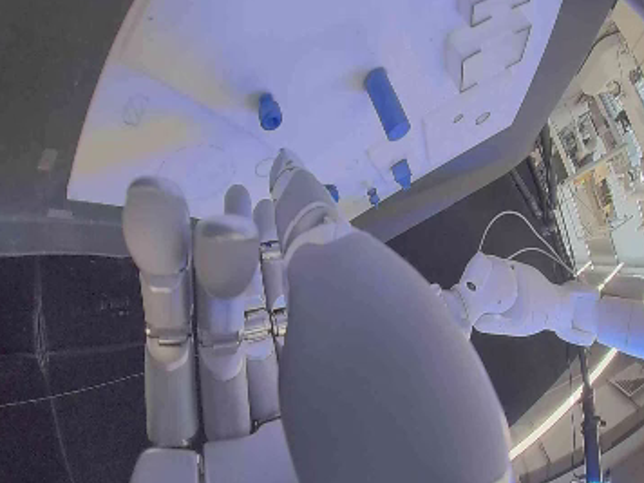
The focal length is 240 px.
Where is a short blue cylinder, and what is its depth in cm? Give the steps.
Position in the image: (378, 87)
Endpoints: (371, 70), (401, 136)
Span in the image = sqrt((401 - 371)^2 + (136 - 70)^2) = 72 px
Real span: about 4.4 cm
Depth = focal length * real span / span in the image = 240 * 4.4 / 72 = 14.7 cm
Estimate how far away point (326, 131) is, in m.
0.198
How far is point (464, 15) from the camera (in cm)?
11.8
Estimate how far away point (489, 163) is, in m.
0.465
